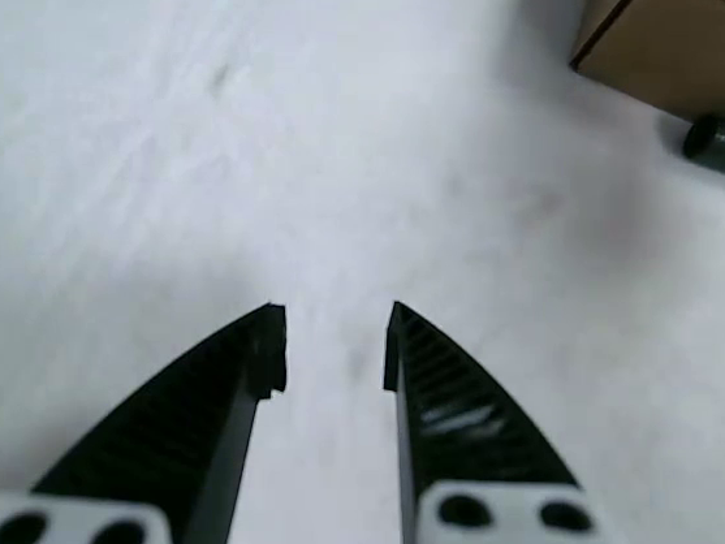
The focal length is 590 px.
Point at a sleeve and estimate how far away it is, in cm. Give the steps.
Location: (710, 142)
Edge pixels: (707, 115), (707, 167)
Size in pixels = 167 − 115 = 52 px
Real size ≈ 2.1 cm
Distance from the camera = focal length × real size ÷ size in pixels = 590 × 2.1 ÷ 52 = 23.8 cm
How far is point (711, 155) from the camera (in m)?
0.221
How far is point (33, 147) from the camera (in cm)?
18.2
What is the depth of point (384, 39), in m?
0.228
